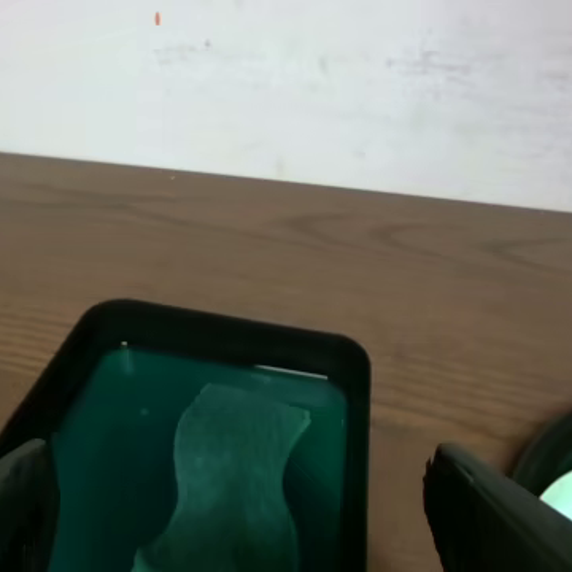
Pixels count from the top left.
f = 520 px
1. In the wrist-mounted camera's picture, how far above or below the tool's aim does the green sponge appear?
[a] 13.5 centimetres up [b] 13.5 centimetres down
b
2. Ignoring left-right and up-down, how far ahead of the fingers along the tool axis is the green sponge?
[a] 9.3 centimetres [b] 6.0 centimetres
a
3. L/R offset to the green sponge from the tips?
0.5 centimetres to the left
